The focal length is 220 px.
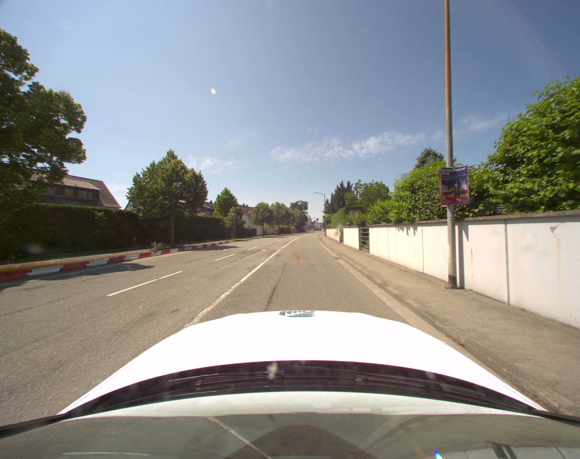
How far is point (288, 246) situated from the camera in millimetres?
20130

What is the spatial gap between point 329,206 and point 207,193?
147 ft

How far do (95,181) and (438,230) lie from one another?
173 ft

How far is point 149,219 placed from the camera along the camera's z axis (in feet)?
62.7

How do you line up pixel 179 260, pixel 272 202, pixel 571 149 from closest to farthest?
pixel 571 149 → pixel 179 260 → pixel 272 202

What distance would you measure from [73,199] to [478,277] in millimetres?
47671

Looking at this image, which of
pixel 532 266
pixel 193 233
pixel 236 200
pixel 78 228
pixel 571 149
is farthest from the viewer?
pixel 236 200

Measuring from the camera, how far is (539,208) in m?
3.46

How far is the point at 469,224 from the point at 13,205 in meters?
18.2

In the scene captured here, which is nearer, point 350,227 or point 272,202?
point 350,227

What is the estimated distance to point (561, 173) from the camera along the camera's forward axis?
2983 millimetres

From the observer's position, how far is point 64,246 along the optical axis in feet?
51.5

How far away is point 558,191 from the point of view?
3079 millimetres

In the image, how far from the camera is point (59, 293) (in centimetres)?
555

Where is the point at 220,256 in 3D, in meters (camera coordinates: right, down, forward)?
(-4.34, 1.67, 12.86)

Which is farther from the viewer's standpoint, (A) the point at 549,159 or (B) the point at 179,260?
(B) the point at 179,260

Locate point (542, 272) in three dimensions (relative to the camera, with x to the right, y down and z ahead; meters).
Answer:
(3.76, 0.66, 3.28)

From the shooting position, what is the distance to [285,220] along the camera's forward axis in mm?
58696

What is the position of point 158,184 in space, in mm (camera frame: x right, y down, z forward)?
(-11474, -3633, 18346)

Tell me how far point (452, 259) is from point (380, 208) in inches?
244

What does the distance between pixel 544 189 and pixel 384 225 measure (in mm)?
6478

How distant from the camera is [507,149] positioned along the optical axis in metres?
3.85

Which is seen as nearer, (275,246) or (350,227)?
(350,227)
